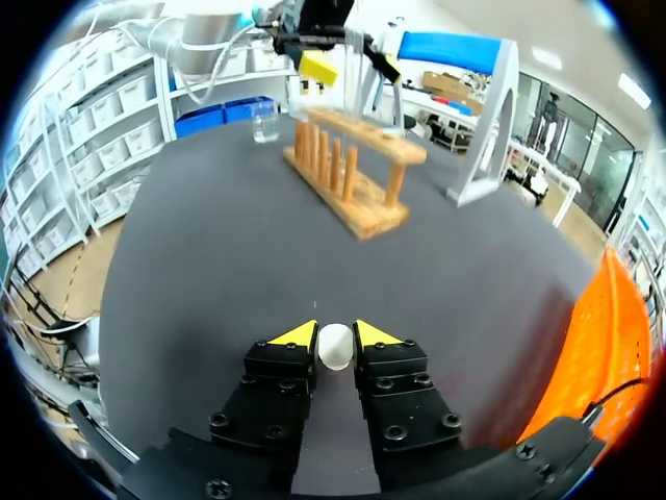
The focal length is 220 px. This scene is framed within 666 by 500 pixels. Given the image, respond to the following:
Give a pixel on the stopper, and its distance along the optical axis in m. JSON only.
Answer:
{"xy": [335, 347], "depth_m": 0.101}

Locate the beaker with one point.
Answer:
(262, 125)

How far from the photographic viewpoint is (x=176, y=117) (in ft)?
4.501

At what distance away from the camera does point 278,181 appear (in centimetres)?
29.6

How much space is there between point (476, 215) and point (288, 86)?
232.2 cm

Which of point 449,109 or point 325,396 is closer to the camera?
point 325,396

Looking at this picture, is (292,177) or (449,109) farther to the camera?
(449,109)

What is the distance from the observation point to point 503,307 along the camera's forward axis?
0.525ft

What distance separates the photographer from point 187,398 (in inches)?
3.82

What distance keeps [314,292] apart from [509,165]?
3523mm

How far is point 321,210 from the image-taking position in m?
0.250

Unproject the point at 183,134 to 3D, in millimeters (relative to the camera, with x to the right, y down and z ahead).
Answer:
(-1207, -846, 1255)

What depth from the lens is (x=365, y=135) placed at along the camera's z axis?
204 millimetres

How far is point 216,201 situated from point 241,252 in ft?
0.372

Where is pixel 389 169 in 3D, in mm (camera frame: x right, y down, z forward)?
(87, -122, 344)

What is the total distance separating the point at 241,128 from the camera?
1.742ft

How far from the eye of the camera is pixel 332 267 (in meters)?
0.192

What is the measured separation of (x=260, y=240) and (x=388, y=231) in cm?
13.3

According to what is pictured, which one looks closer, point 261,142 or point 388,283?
point 388,283
